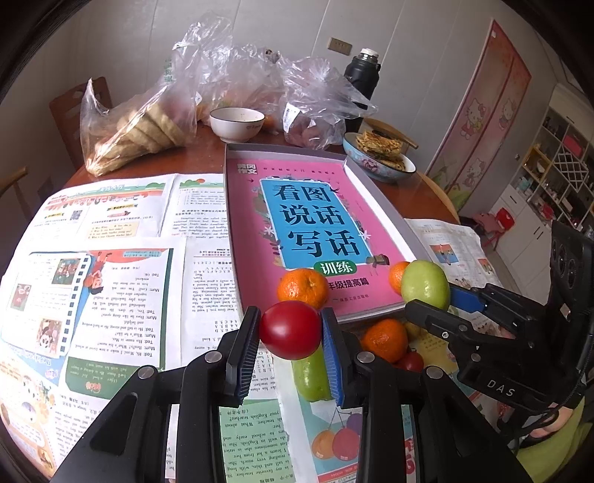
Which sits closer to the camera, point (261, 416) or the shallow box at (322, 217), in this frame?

Point (261, 416) is nearer.

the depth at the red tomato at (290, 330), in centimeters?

Roughly 10.4 cm.

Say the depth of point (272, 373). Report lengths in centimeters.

The depth is 16.6 cm.

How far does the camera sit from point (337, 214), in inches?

About 12.1 in from the camera.

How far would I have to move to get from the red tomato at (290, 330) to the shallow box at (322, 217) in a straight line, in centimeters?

Approximately 21.2 cm.

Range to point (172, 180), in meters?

Somewhere near 0.300 m.

